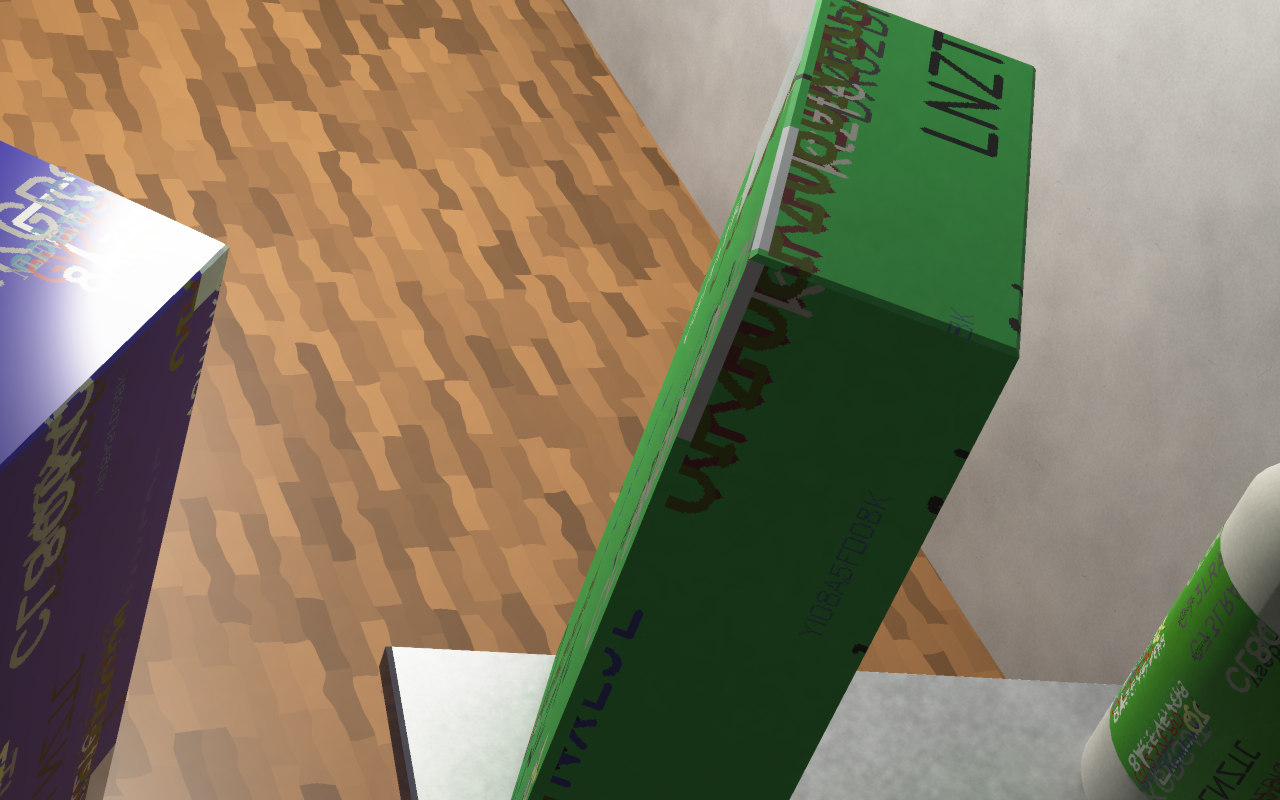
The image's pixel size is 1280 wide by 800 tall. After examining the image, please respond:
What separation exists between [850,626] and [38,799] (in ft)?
0.862

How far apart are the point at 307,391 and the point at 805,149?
1.521 feet

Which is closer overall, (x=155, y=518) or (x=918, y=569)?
(x=155, y=518)

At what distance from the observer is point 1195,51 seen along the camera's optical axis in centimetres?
65.5

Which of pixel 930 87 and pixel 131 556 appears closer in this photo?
pixel 930 87

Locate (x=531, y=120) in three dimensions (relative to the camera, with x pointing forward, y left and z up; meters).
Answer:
(0.936, 0.047, 0.122)

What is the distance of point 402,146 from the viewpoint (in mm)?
889

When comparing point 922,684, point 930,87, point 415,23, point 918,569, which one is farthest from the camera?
point 415,23

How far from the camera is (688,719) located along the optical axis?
1.089 feet

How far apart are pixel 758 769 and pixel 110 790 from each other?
0.310m

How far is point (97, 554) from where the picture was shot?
0.464 meters

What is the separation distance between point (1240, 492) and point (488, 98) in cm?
41.7

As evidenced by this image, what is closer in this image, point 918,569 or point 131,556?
point 131,556

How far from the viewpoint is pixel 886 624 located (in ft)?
2.451

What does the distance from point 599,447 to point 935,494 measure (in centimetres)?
47.9

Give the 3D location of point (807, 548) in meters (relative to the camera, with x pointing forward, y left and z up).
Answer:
(0.309, -0.024, -0.021)

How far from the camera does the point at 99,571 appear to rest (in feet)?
1.546

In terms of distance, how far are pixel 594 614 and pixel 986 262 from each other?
0.301 feet

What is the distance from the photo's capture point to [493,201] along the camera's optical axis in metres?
0.878

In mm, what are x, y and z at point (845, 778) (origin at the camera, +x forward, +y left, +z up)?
(443, -42, -78)

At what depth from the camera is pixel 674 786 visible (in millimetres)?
341

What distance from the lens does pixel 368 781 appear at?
623mm

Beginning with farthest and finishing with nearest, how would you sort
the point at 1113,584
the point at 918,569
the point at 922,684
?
1. the point at 918,569
2. the point at 1113,584
3. the point at 922,684
